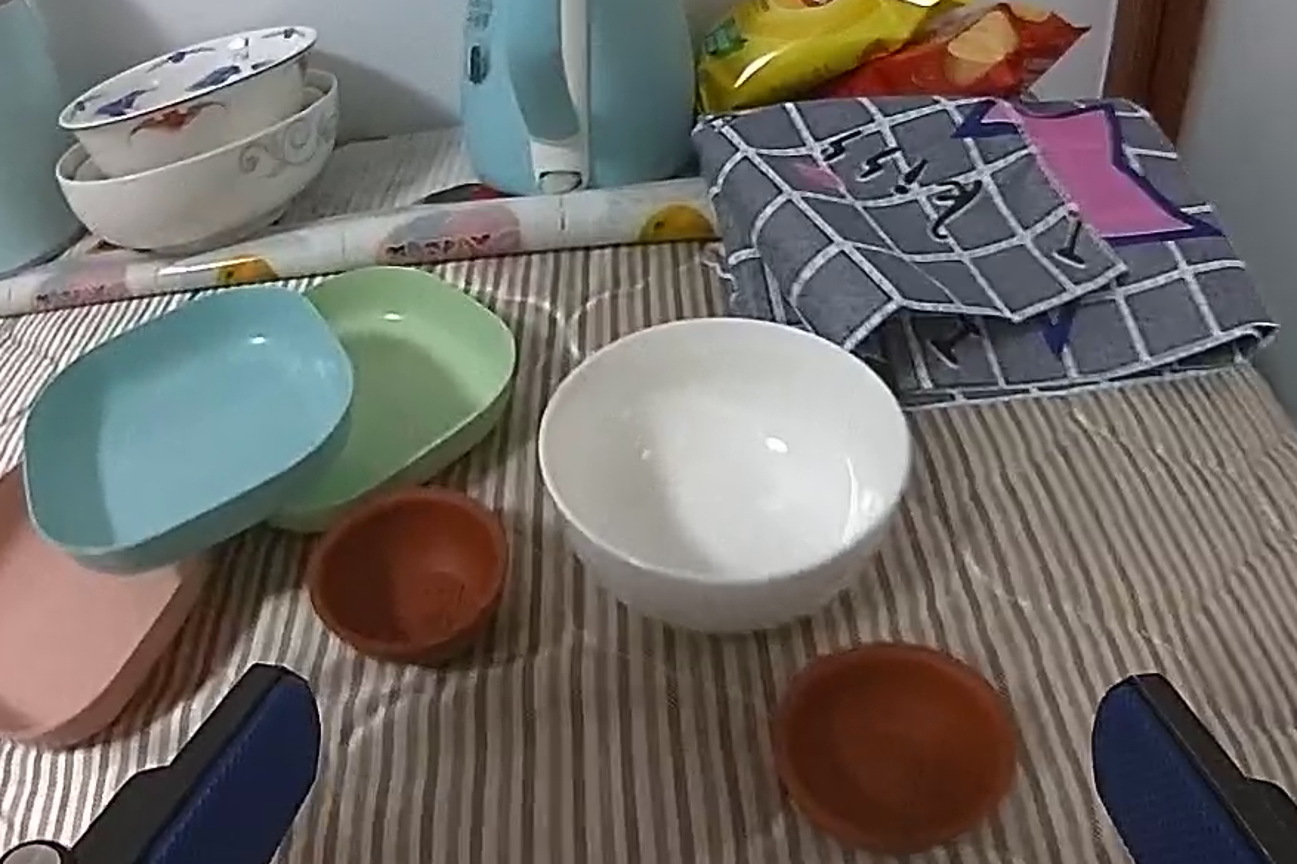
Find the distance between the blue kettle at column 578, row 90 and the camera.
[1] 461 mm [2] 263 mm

[1]

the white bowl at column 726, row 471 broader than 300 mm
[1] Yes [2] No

[2]

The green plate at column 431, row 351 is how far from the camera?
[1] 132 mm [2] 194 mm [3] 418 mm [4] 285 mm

[3]

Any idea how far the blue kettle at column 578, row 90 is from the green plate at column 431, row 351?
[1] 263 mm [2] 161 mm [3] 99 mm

[2]

